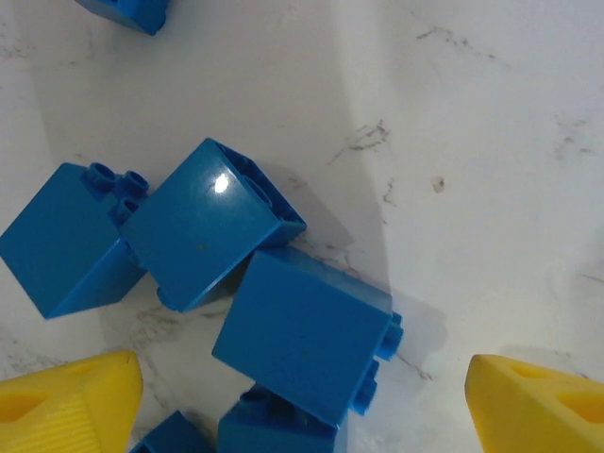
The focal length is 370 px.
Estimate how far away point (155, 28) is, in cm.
13.5
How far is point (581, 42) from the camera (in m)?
0.106
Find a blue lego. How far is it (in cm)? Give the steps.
Position in the image: (305, 329)
Endpoints: (235, 297), (376, 368)
Size in the image = sqrt((376 - 235)^2 + (368 - 297)^2) = 158 px
Physical size: about 4.1 cm
Distance from the camera = focal length * physical size / size in the image = 370 * 4.1 / 158 = 9.6 cm
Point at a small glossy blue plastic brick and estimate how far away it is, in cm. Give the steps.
Position in the image: (66, 250)
Endpoints: (34, 197), (135, 283)
Size in the image = sqrt((135 - 34)^2 + (283 - 197)^2) = 133 px
Physical size: about 4.3 cm
Distance from the camera = focal length * physical size / size in the image = 370 * 4.3 / 133 = 12.0 cm
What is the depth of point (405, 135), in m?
0.118
